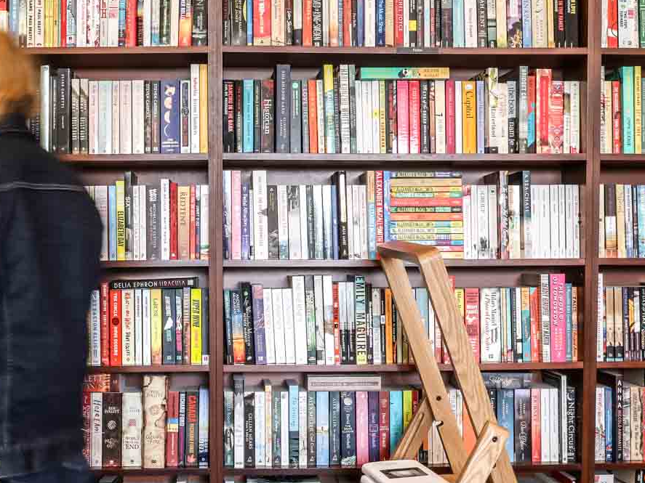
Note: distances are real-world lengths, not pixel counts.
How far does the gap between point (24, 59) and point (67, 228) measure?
1.15 ft

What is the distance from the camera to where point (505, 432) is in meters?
1.76

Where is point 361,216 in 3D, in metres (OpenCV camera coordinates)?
(0.11, -0.08, 2.25)

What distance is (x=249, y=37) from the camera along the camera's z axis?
2.19 m

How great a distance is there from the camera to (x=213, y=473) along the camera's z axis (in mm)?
2165

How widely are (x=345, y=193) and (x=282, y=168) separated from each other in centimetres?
29

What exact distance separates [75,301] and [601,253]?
1642 mm

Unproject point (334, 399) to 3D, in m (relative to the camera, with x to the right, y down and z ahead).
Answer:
(0.03, 0.48, 2.23)

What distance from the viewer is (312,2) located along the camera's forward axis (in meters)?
2.22

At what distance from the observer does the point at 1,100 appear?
4.27ft

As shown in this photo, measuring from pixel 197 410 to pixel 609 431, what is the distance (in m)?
1.26

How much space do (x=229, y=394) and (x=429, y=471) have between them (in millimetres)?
623

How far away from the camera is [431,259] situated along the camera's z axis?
1.72 metres

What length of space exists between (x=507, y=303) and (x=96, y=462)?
4.36 feet

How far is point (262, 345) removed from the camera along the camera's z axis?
7.27ft

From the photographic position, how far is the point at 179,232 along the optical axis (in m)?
2.19

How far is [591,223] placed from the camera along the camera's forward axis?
7.51ft

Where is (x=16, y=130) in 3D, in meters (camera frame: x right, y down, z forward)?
(-0.57, -0.21, 1.31)
